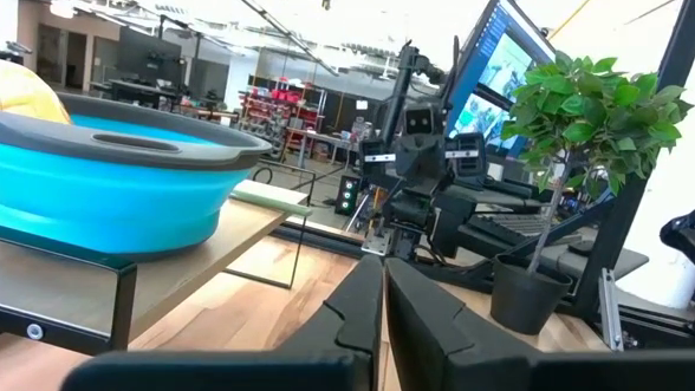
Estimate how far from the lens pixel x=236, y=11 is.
~4062 millimeters.
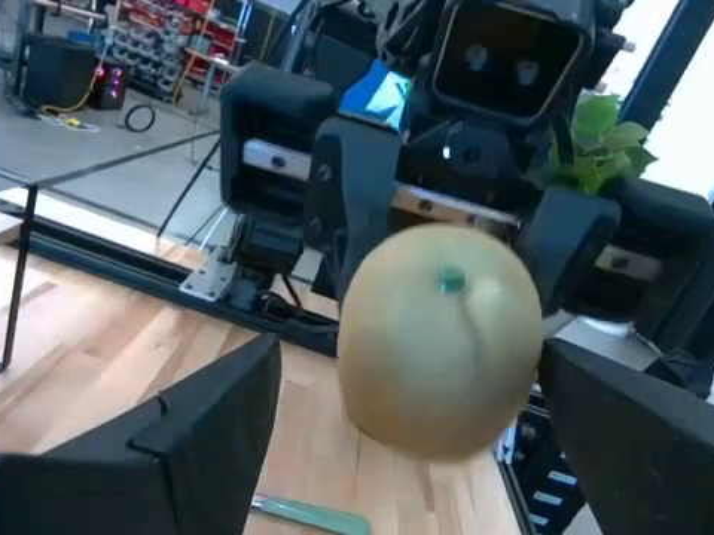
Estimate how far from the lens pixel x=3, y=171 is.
~2614 millimeters.
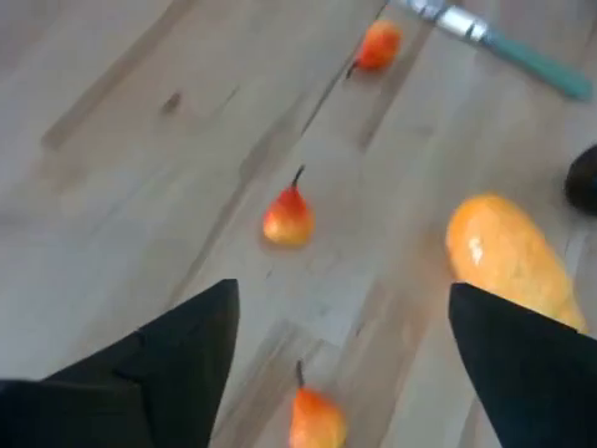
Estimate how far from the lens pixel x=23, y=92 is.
~251 millimeters.
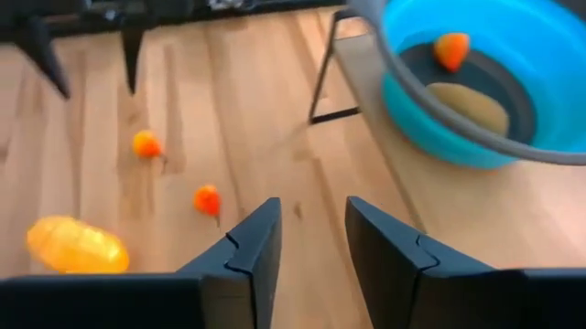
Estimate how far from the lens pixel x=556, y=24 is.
~251 millimeters.
